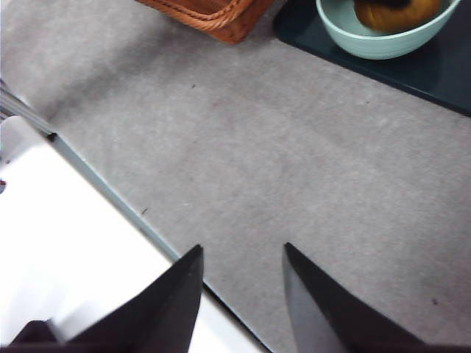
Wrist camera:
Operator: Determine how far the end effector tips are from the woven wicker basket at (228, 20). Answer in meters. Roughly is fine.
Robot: 0.28 meters.
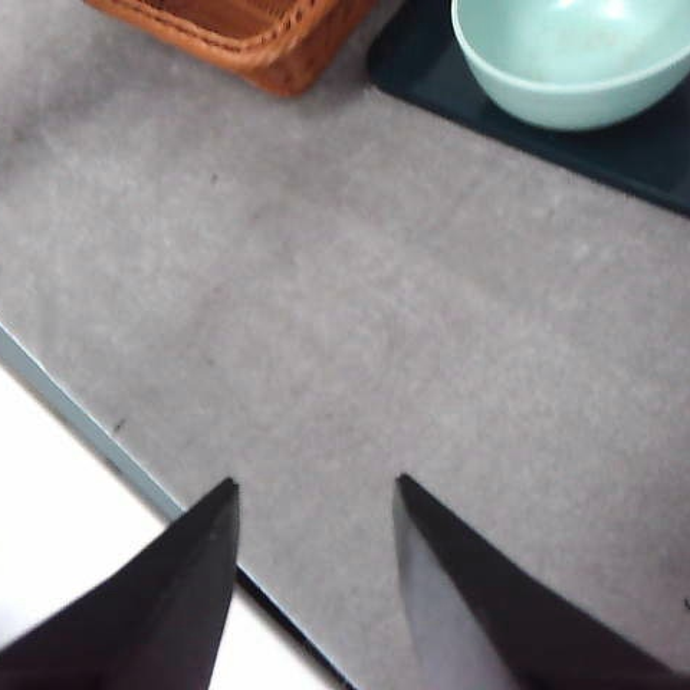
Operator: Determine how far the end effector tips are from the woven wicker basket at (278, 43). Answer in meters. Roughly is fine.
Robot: 0.28 meters.
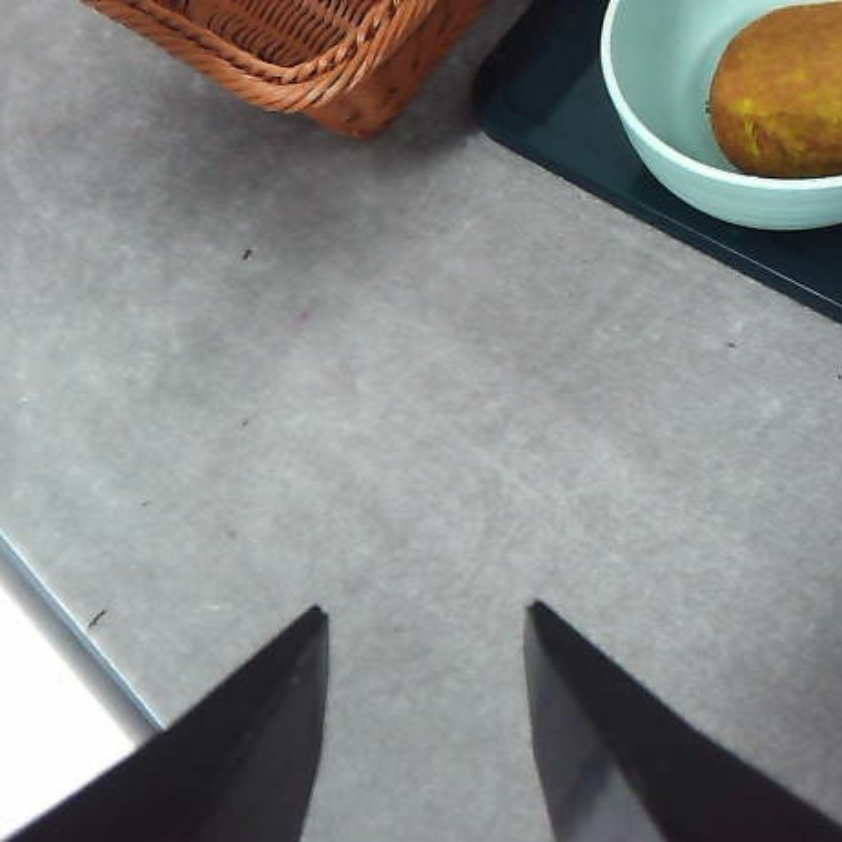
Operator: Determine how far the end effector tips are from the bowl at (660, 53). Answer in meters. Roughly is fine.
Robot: 0.24 meters.
